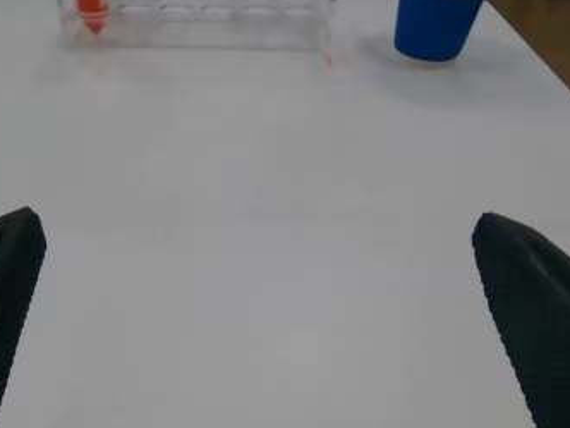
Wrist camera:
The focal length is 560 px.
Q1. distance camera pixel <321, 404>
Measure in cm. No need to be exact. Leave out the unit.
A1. 25

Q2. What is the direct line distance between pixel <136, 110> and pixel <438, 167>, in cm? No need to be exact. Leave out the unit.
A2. 23

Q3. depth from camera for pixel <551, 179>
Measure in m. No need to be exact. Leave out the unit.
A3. 0.40

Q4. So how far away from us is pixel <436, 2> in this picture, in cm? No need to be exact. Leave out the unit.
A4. 48

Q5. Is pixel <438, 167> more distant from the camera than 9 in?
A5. yes

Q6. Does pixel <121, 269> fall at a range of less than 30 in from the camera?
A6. yes

